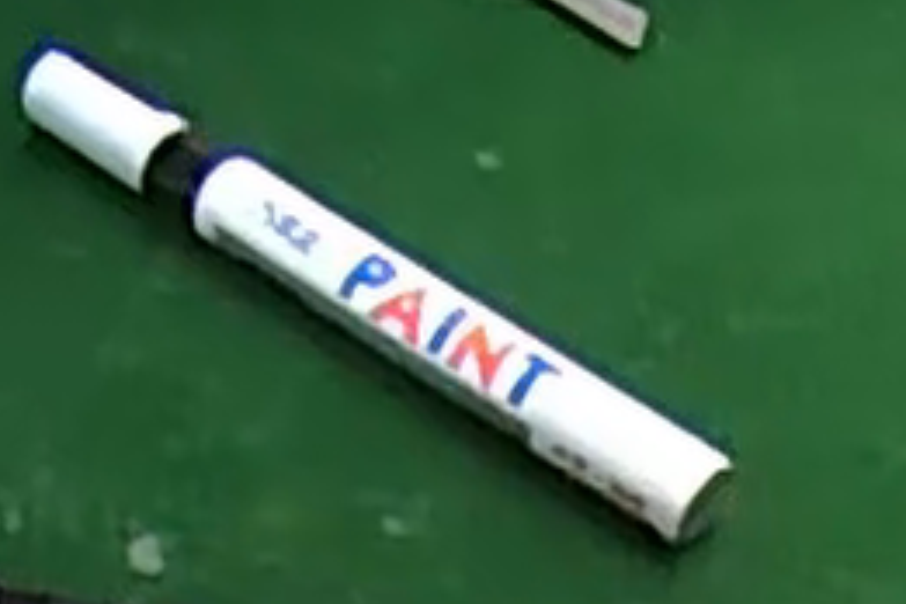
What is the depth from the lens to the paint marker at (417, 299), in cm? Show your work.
Edges: (27, 64), (710, 508)
Physical span parallel to the image plane ≈ 13.2 cm
Span in the image = sqrt((710 - 27)^2 + (508 - 64)^2) = 815 px
Focal length ≈ 2540 px
Depth = focal length * physical span / span in the image = 2540 * 13.2 / 815 = 41.1 cm
